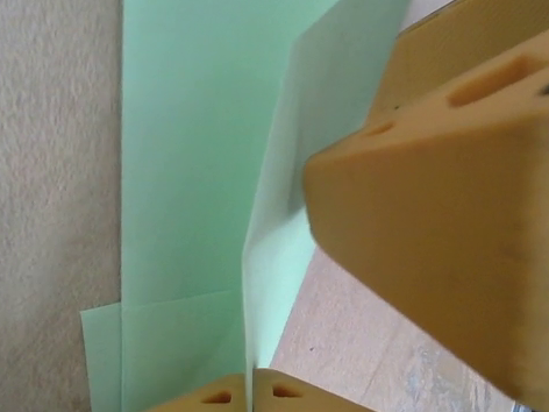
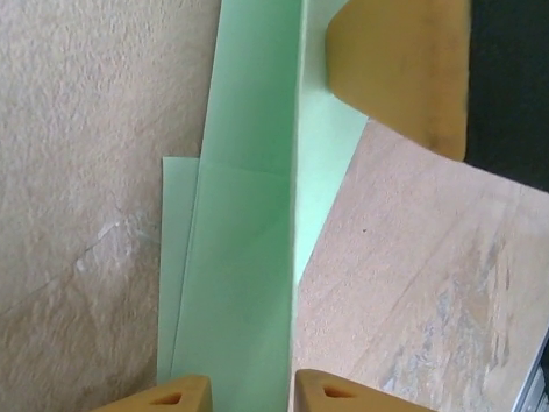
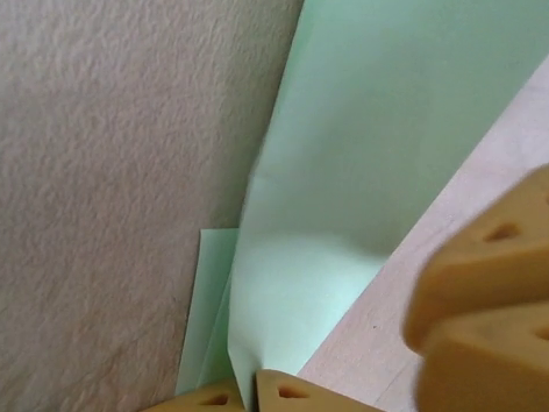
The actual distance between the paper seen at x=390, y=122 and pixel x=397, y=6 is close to 2.2 centimetres.
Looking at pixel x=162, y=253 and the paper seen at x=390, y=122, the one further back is the paper seen at x=390, y=122.
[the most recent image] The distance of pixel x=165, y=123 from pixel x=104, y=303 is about 2.7 centimetres.
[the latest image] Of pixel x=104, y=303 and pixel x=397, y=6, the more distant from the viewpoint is pixel x=397, y=6.
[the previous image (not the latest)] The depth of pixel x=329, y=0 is 11.3 centimetres.
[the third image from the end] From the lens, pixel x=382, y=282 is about 6.5 centimetres away.
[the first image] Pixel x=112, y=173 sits 8.1 centimetres from the camera.
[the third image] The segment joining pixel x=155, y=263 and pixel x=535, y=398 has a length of 5.1 centimetres.
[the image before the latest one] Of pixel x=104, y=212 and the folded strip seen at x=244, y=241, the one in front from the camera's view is pixel x=104, y=212.
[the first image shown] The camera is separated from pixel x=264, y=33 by 10.9 centimetres.
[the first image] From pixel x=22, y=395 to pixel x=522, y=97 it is 8.0 centimetres.
